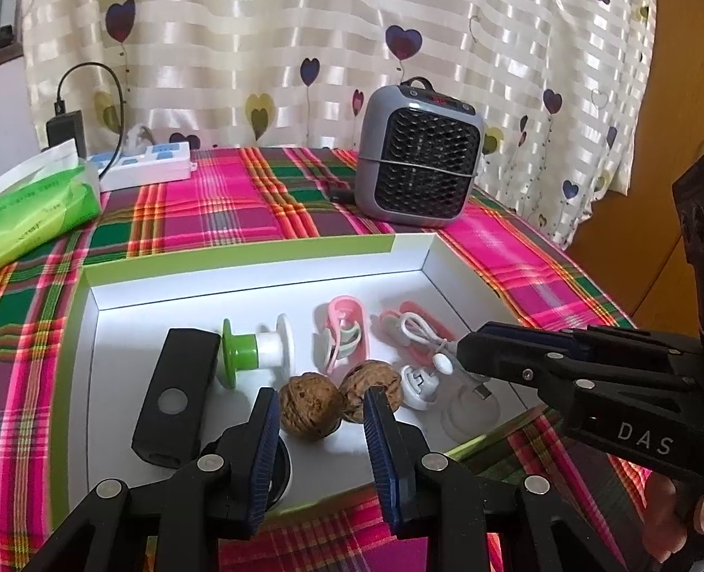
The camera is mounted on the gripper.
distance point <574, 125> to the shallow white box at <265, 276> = 862 mm.
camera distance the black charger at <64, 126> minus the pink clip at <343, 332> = 62 mm.
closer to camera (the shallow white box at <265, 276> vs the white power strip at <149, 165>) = The shallow white box.
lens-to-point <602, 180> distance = 745 mm.
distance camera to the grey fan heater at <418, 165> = 292 mm.
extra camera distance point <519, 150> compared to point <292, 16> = 371 mm.
